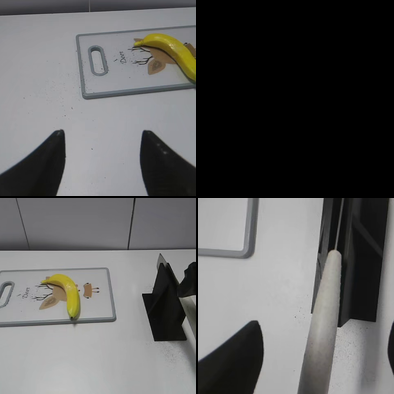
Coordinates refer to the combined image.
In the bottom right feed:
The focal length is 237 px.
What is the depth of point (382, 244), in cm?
28.1
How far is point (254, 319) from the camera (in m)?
0.307
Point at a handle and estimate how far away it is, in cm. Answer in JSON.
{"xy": [320, 342], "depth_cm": 14.6}
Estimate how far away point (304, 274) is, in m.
0.298
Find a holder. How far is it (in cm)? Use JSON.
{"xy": [362, 254], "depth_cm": 27.1}
